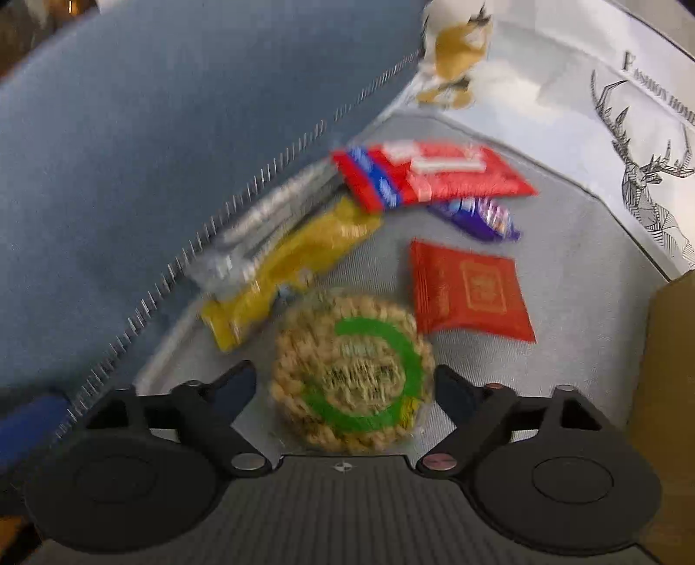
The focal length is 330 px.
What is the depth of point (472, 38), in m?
0.24
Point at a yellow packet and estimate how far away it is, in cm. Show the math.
Location: (309, 252)
Edges: (273, 250), (305, 289)
Size in pixels = sqrt((305 - 273)^2 + (289 - 250)^2) = 50 px
Physical size: about 2.9 cm
Distance from the camera = focal length * physical size / size in pixels = 330 * 2.9 / 50 = 19.1 cm
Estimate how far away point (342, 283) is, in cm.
19.2
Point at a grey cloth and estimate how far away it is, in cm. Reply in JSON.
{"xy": [134, 122], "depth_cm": 10.0}
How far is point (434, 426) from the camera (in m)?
0.15
